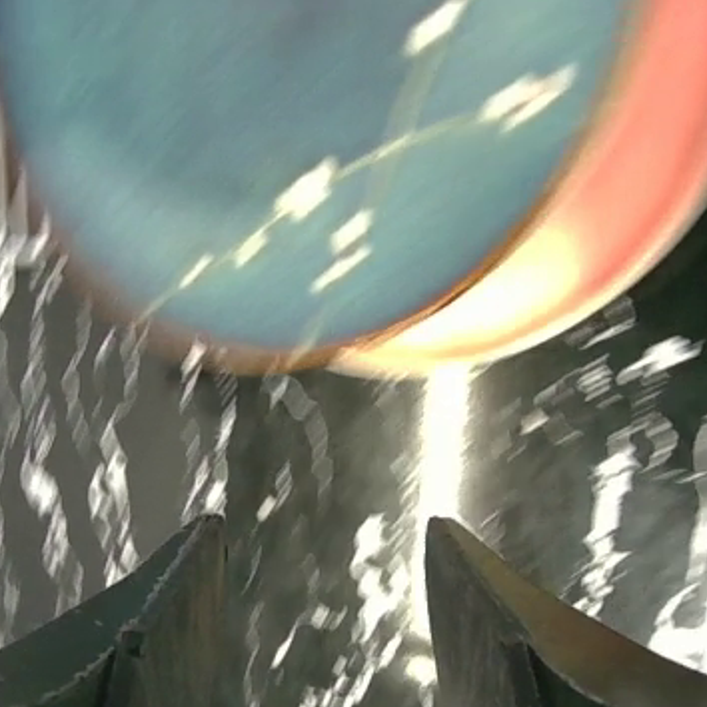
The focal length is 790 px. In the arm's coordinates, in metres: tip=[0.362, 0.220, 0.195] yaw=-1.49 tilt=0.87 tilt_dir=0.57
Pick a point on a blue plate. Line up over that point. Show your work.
Blue plate: at (280, 144)
Spot straight below the gripper: (556, 428)
Offset right in the picture ~ -0.059 m
Offset up in the picture ~ 0.095 m
Picture right, in the arm's axes = (cos(yaw), sin(yaw)) = (cos(-1.49), sin(-1.49)) = (0.081, -0.997)
Picture up, in the arm's axes = (-sin(yaw), cos(yaw)) = (0.997, 0.081)
Move = offset right * picture right + offset up * picture up = -0.059 * (0.081, -0.997) + 0.095 * (0.997, 0.081) = (0.090, 0.067) m
New position = tip + move = (0.362, 0.220) + (0.090, 0.067) = (0.452, 0.287) m
Distance to move = sqrt(0.090**2 + 0.067**2) = 0.112 m
Lined up already (within 0.02 m)? 0.112 >= 0.02, so no
